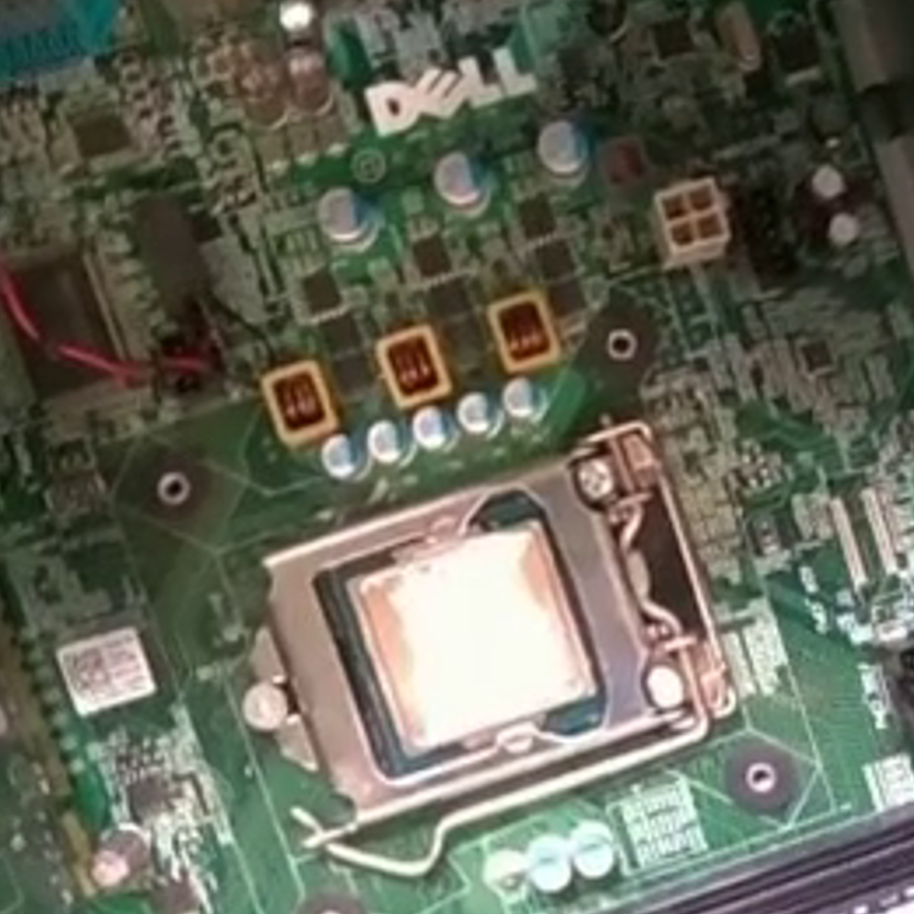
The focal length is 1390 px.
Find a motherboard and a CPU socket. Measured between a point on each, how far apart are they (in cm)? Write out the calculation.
Motherboard: pixel (351, 527), depth ≈ 21.9 cm
CPU socket: pixel (492, 649), depth ≈ 22.2 cm
Gap across the image ≈ 2.9 cm
Depth gap = 22.2 − 21.9 = 0.3 cm
Distance = √(gap across the image² + depth gap²) = √(2.9² + 0.3²) = 2.9 cm
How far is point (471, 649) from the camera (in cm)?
22.1
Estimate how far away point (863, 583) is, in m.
0.232
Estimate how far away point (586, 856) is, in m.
0.224
